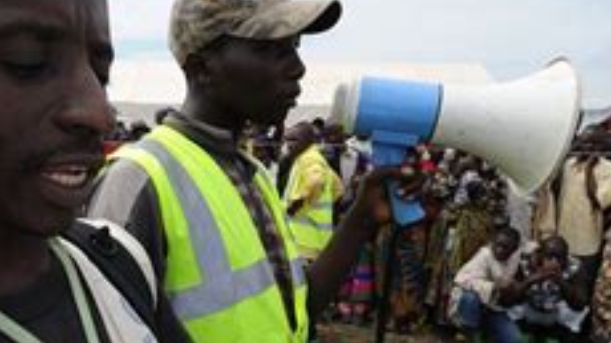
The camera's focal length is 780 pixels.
> dist the camouflage cap at x=243, y=9 to the white megaphone at x=468, y=123?
42.9 centimetres
> dist the yellow safety vest at x=227, y=307 to the lanyard at x=6, y=320?
42.0 centimetres
> How much is the width of the white megaphone?
22.1 centimetres
> How long is the white megaphone physically?
39.3 centimetres
> How far off is the yellow safety vest at x=227, y=307 from whoever took this picture?
103.4 centimetres
